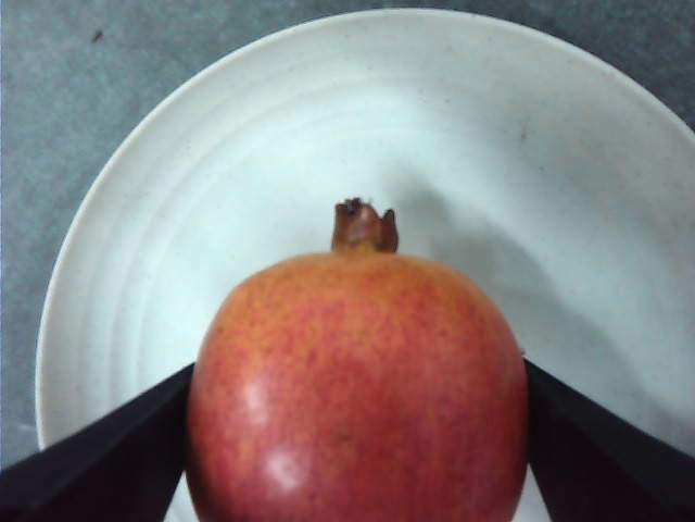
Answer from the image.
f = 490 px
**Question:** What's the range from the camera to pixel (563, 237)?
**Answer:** 14.5 cm.

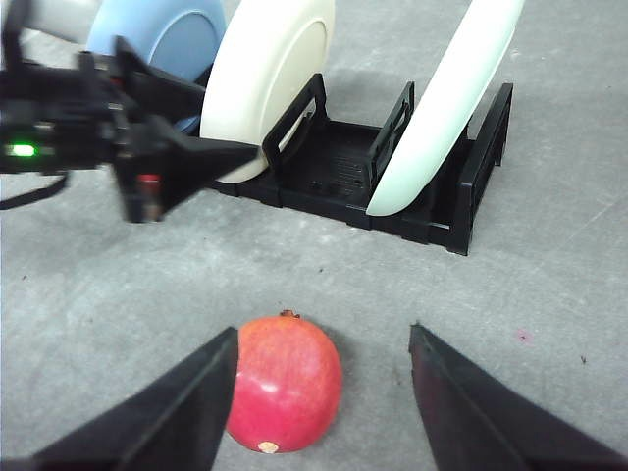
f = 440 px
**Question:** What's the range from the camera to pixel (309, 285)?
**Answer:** 36.2 cm.

